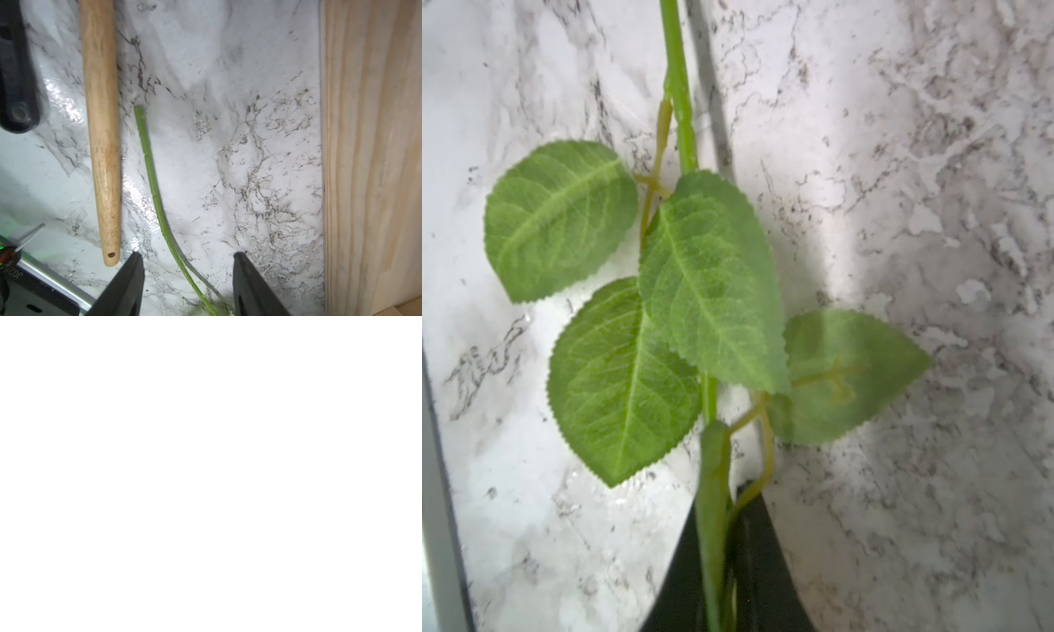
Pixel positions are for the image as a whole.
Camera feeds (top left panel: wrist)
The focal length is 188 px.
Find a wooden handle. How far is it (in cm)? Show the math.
Position in the image: (103, 128)
Edges: (88, 125), (119, 123)
Apparent span = √((119 - 88)² + (125 - 123)²) = 31 px
Physical span ≈ 1.7 cm
Depth = focal length × physical span / apparent span = 188 × 1.7 / 31 = 10.3 cm
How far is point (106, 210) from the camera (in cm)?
13.5
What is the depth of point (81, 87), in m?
0.114
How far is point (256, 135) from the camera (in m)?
0.151
